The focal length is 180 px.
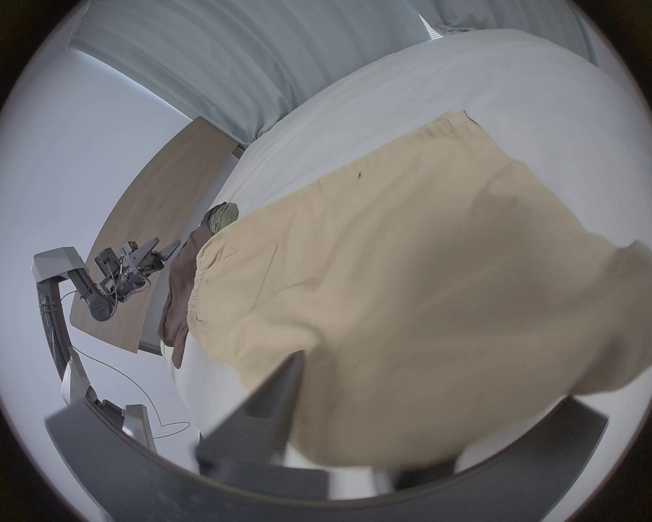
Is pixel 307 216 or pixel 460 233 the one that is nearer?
pixel 460 233

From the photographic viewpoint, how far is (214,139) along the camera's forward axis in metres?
0.98

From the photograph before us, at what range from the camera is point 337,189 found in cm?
19.7

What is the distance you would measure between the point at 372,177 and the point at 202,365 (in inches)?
15.97

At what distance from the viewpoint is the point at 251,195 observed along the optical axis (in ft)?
1.47

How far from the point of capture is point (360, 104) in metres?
0.31

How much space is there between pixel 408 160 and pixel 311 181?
154mm

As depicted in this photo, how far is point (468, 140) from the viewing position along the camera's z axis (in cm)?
11.7

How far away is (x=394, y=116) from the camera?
20.9cm

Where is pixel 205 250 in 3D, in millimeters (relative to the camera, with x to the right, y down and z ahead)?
(-228, -21, 298)

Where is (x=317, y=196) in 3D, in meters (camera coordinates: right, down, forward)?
(-0.010, -0.082, 0.212)

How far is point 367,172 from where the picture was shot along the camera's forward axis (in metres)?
0.18

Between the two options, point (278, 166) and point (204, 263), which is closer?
point (204, 263)

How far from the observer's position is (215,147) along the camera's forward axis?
3.229 feet

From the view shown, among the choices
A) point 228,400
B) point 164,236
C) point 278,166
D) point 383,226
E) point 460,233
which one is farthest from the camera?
point 164,236

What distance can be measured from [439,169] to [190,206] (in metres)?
1.17

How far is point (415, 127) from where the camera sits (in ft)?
0.56

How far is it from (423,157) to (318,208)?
129 mm

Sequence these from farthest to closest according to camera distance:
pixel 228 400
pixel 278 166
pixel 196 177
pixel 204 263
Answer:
pixel 196 177 > pixel 278 166 > pixel 204 263 > pixel 228 400

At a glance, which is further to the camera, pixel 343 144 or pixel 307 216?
pixel 343 144

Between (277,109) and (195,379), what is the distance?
1381 mm

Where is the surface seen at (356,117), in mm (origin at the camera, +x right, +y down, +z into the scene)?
(61, -283, 283)

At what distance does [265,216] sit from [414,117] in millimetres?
254
